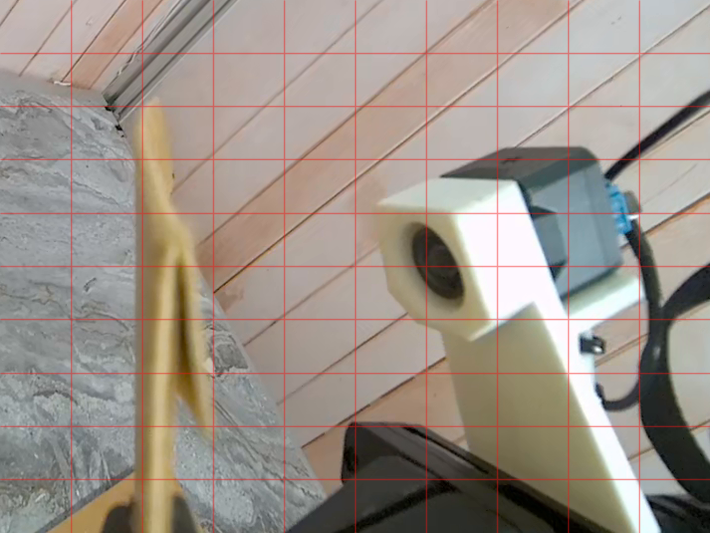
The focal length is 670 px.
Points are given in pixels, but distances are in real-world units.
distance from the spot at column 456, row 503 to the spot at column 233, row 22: 67.7 centimeters.
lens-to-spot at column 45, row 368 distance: 45.7 centimeters.
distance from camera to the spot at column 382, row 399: 77.5 centimeters.
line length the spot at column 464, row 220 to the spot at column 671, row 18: 59.1 centimeters.
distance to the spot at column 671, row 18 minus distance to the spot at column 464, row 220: 50.2 centimeters.
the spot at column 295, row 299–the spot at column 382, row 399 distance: 13.0 centimeters.
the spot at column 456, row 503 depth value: 18.6 centimeters.
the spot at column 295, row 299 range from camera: 78.7 centimeters.
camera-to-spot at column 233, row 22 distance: 76.1 centimeters.
